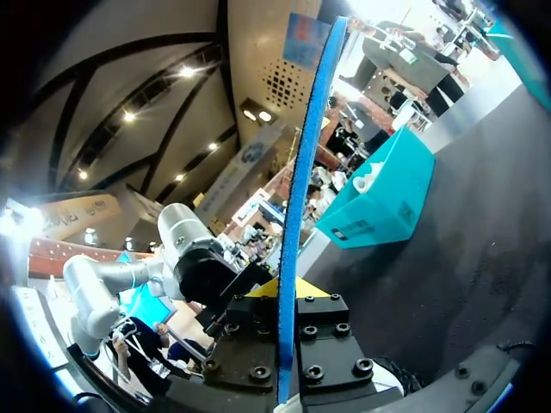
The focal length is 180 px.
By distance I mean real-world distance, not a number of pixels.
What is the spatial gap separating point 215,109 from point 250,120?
154.9 centimetres

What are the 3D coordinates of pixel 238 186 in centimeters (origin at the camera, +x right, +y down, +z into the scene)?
(-191.6, -97.2, 672.8)

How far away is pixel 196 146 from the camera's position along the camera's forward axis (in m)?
5.564

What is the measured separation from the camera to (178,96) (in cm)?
364.0

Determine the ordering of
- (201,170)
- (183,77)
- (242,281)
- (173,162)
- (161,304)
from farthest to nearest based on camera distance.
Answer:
(201,170) → (173,162) → (183,77) → (161,304) → (242,281)

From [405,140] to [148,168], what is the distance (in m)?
6.183

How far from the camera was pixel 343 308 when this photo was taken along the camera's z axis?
7.1 cm

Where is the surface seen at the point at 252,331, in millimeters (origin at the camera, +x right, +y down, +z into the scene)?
(-15, 51, 63)

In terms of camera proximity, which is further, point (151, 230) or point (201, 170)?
point (201, 170)

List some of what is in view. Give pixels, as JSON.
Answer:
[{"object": "high ceiling", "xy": [112, 82]}]

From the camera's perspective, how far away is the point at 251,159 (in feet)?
21.631

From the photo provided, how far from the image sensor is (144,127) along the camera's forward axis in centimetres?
333.3

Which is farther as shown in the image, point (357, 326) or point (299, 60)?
point (299, 60)

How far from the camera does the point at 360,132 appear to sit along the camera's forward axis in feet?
8.025

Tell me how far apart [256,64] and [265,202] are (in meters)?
4.801

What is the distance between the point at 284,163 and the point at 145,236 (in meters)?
5.539

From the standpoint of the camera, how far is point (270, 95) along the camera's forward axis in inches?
216.88

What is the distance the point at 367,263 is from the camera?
16.16 inches
